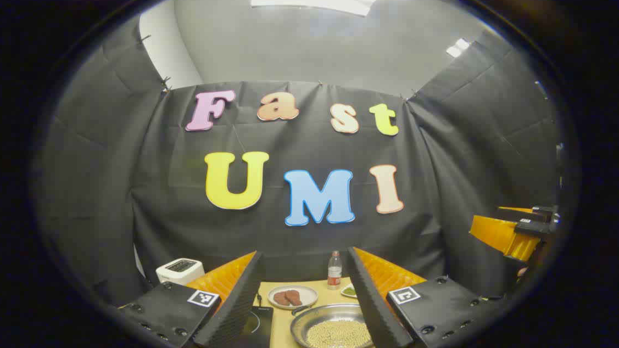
The real-world distance between point (263, 44) and point (286, 227) is approximately 271.9 cm.
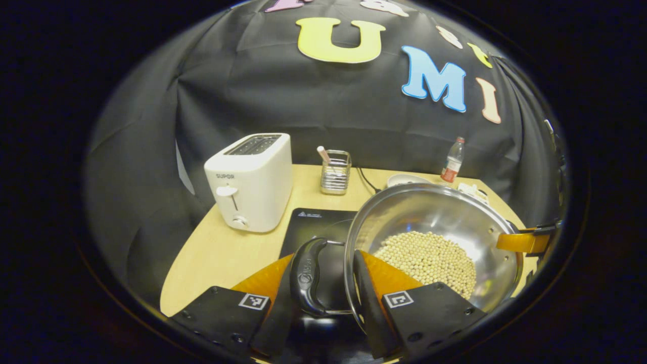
The real-world distance between point (191, 131) and point (438, 88) is approximately 101.8 cm.
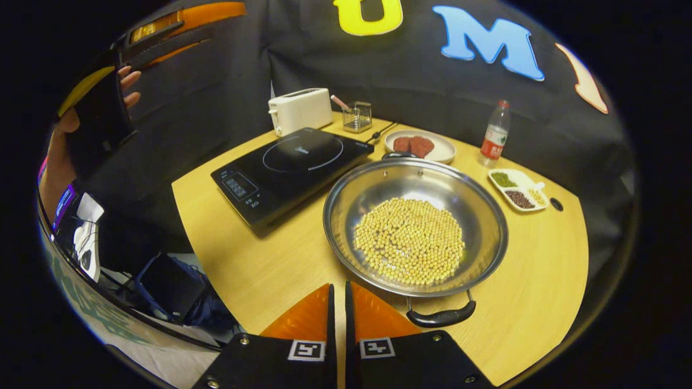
The real-world distance between point (458, 83) and point (186, 212) is approximately 87.5 cm.
